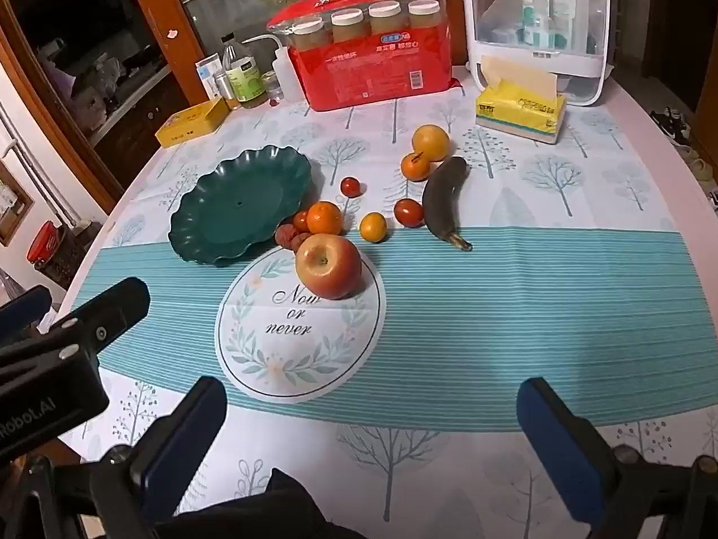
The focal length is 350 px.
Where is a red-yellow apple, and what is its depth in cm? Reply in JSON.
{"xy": [328, 263], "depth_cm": 34.2}
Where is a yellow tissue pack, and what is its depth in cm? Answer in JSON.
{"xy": [519, 101], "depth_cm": 43.9}
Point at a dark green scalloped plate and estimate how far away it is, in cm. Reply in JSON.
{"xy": [236, 206], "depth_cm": 49.8}
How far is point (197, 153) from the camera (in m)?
0.660
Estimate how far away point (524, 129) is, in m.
0.462
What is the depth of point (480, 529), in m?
0.219
